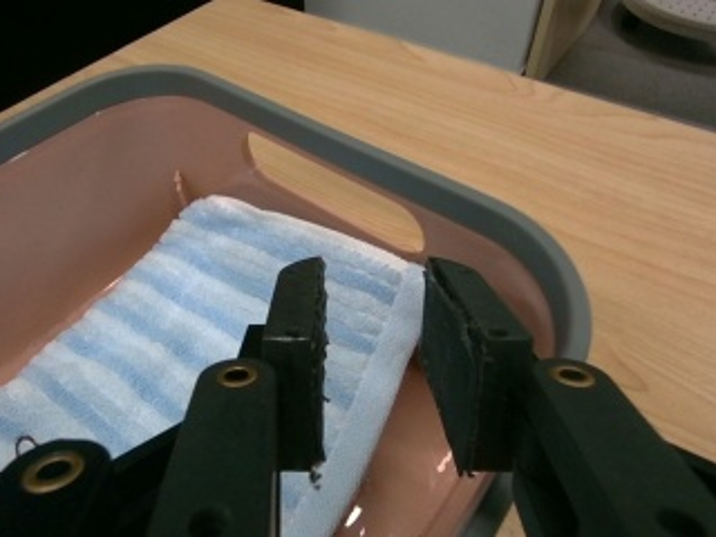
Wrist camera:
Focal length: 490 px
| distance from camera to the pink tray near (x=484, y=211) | 132mm. |
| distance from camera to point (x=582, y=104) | 316mm. |
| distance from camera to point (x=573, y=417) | 62mm. |
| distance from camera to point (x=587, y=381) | 70mm. |
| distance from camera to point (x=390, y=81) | 338mm. |
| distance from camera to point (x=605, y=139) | 293mm. |
